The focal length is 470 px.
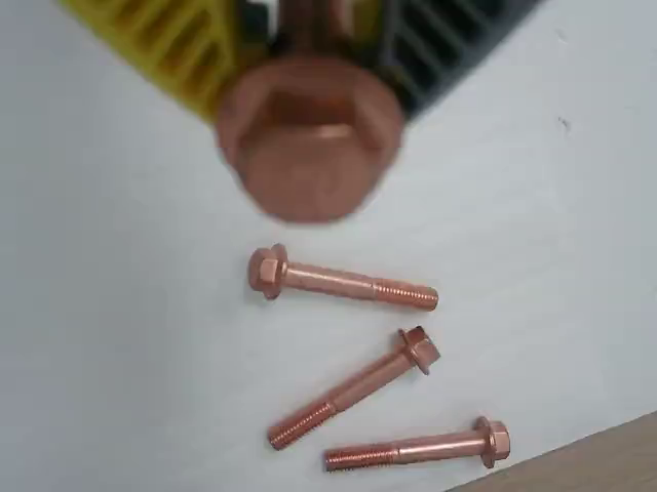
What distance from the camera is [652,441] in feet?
0.770

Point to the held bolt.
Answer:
[309, 142]
